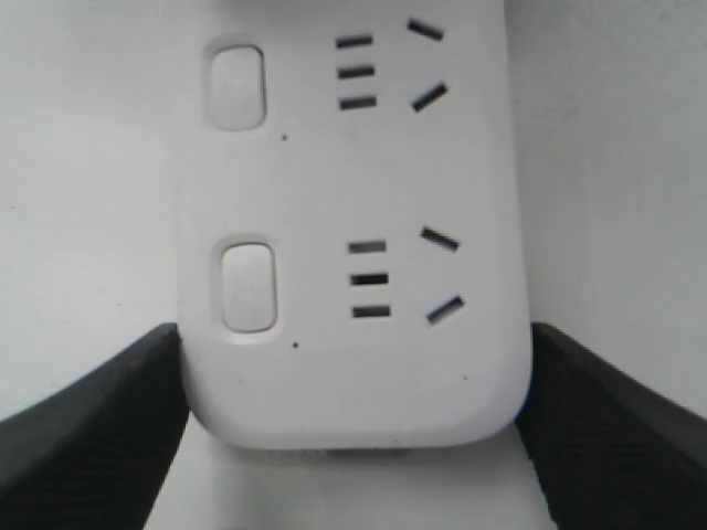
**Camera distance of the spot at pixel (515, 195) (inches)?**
It's roughly 4.0 in from the lens.

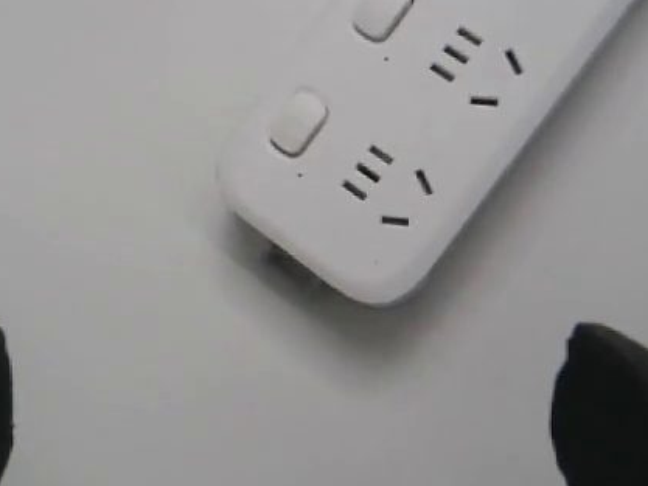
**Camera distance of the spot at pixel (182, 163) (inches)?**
It's roughly 10.0 in from the lens.

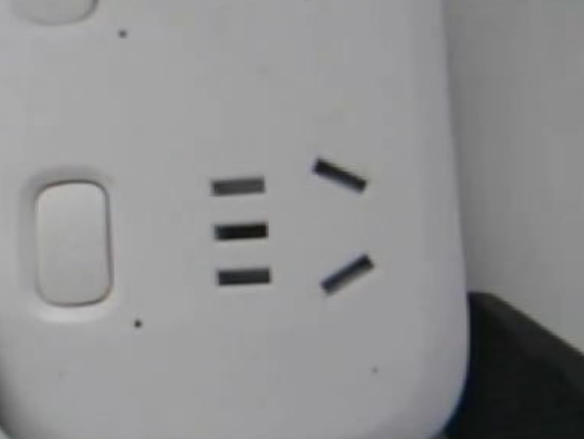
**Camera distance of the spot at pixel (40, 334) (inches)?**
It's roughly 4.0 in from the lens.

